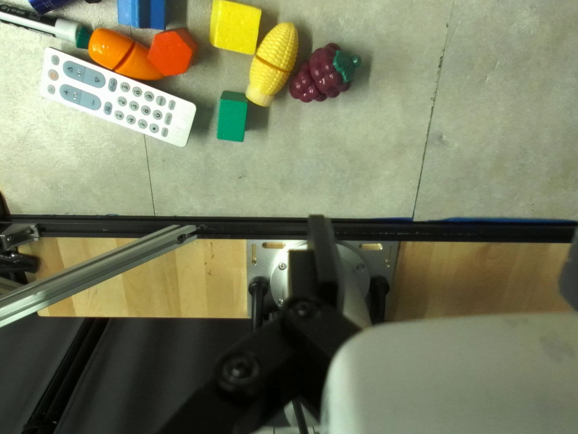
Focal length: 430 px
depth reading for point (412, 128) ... 46.5 centimeters
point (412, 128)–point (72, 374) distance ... 92.9 centimeters
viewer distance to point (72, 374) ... 96.7 centimeters
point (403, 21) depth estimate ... 41.5 centimeters
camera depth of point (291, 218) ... 51.2 centimeters
